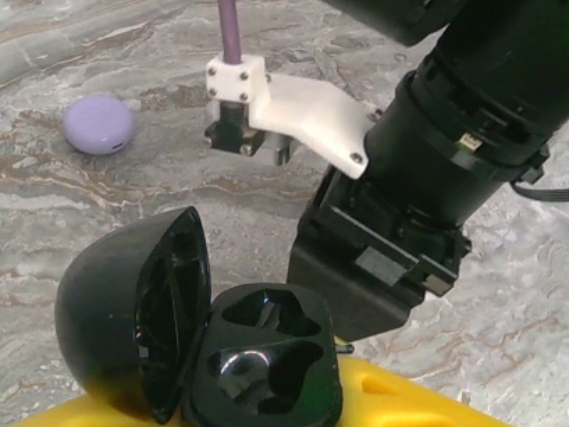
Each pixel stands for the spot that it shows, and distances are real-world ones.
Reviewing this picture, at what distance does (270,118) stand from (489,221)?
0.258 metres

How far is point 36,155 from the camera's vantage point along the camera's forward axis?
0.371 meters

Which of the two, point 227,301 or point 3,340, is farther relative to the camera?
point 3,340

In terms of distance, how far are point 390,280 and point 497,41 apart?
0.326ft

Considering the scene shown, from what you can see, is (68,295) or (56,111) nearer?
(68,295)

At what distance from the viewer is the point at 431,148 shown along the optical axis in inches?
8.24

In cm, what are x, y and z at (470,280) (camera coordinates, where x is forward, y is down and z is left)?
(38.8, 4.6, -12.9)

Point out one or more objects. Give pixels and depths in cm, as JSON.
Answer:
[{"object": "small round lilac puck", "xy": [99, 123], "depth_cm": 37.6}, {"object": "charging case", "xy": [259, 377], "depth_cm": 7.7}]

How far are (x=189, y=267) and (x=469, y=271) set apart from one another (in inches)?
13.19

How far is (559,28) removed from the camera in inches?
6.83

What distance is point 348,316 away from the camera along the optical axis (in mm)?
253

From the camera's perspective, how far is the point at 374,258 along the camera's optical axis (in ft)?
0.721

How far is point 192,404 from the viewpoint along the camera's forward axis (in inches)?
2.55

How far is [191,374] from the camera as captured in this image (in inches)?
2.79

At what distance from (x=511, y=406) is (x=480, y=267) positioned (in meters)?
0.097

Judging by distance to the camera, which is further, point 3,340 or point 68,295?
point 3,340

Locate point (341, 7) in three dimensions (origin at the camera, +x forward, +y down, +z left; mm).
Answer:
(187, -71, -20)

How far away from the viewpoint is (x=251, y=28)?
1.676ft
